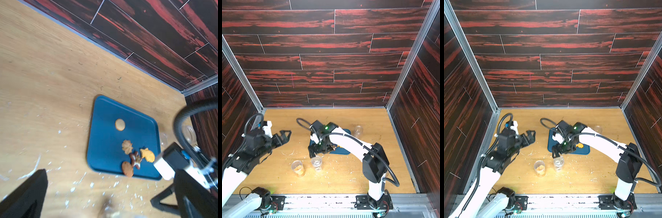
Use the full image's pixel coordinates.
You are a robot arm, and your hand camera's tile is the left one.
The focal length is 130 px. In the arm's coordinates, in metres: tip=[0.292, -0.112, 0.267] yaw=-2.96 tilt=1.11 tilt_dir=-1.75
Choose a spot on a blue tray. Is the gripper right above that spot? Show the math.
Blue tray: pixel (104, 145)
Spot straight below the gripper: (37, 181)
Error right in the image ~ 0.163 m
Error up in the image ~ 0.090 m
Image right, in the arm's axes = (cos(yaw), sin(yaw)) = (cos(-2.96), sin(-2.96)) = (-0.984, -0.181)
Image up, in the arm's axes = (-sin(yaw), cos(yaw)) = (0.181, -0.984)
Move = error right * image right + error up * image up = 0.163 * (-0.984, -0.181) + 0.090 * (0.181, -0.984) = (-0.144, -0.118) m
Goal = tip + move = (0.292, -0.112) + (-0.144, -0.118) = (0.148, -0.230) m
Length of the move = sqrt((-0.144)**2 + (-0.118)**2) = 0.186 m
Lined up (within 0.02 m)? 0.186 >= 0.02, so no
